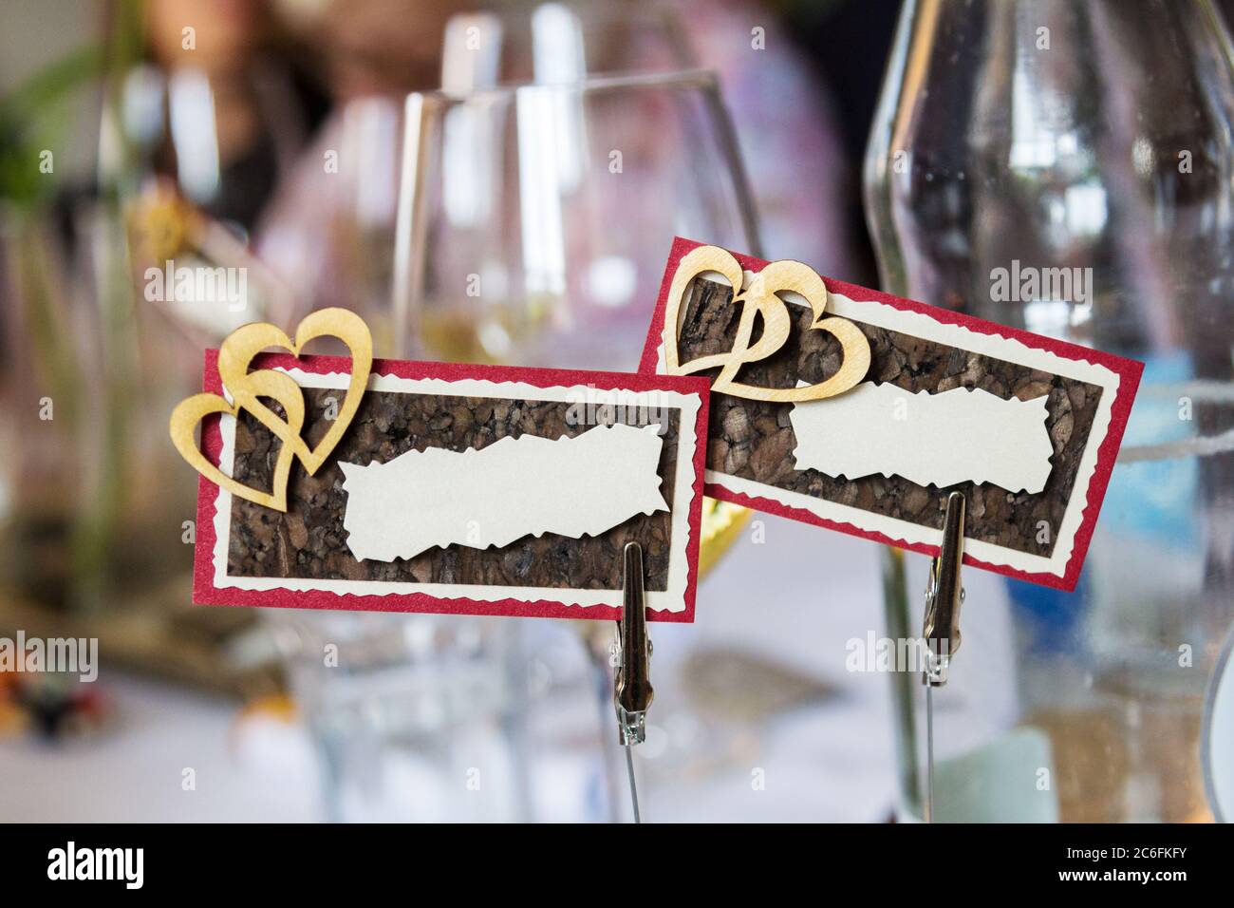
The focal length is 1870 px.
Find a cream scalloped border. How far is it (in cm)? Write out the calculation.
Position in the image: (482, 591)
Edge pixels: (216, 505), (690, 487)
Apparent size = √((690 - 216)² + (505 - 487)²) = 474 px
True size ≈ 8.0 cm
Depth = focal length · true size / apparent size = 1870 · 8.0 / 474 = 31.6 cm
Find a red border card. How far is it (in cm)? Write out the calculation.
Position in the image: (426, 598)
Edge pixels: (200, 517), (700, 476)
Apparent size = √((700 - 200)² + (517 - 476)²) = 502 px
True size ≈ 8.5 cm
Depth = focal length · true size / apparent size = 1870 · 8.5 / 502 = 31.7 cm
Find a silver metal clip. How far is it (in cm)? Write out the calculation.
Position in the image: (633, 653)
Edge pixels: (633, 542), (633, 743)
Apparent size = 743 - 542 = 201 px
True size ≈ 3.4 cm
Depth = focal length · true size / apparent size = 1870 · 3.4 / 201 = 31.6 cm
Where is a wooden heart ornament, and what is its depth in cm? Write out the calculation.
Position in the image: (773, 325)
Edge pixels: (669, 293), (869, 365)
Apparent size = √((869 - 669)² + (365 - 293)²) = 213 px
True size ≈ 3.6 cm
Depth = focal length · true size / apparent size = 1870 · 3.6 / 213 = 31.6 cm
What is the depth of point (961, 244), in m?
0.361
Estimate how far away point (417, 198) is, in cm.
40.8
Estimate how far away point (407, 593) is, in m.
0.317
